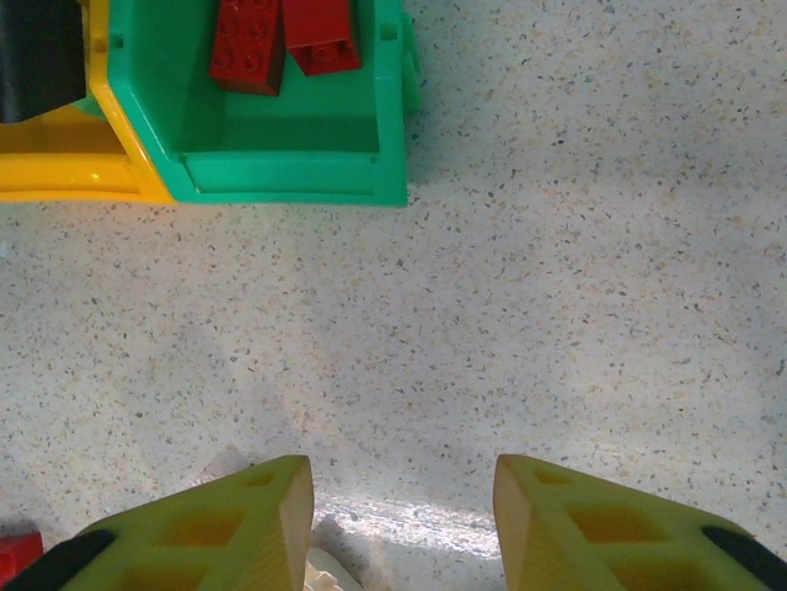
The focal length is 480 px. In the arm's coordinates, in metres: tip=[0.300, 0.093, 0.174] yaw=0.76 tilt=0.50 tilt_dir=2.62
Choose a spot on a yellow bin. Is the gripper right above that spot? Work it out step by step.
Yellow bin: pixel (69, 140)
Where the gripper would land: (449, 372)
Offset right in the image ≈ -0.224 m
Offset up in the image ≈ 0.136 m
Image right, in the arm's axes = (cos(yaw), sin(yaw)) = (cos(0.76), sin(0.76)) = (0.725, 0.689)
Image up, in the arm's axes = (-sin(yaw), cos(yaw)) = (-0.689, 0.725)
Move = offset right × image right + offset up × image up = -0.224 × (0.725, 0.689) + 0.136 × (-0.689, 0.725) = (-0.256, -0.056) m
Target = tip + move = (0.300, 0.093) + (-0.256, -0.056) = (0.044, 0.037) m
Length of the move = √((-0.256)² + (-0.056)²) = 0.262 m
Lined up (within 0.02 m)? 0.262 ≥ 0.02, so no
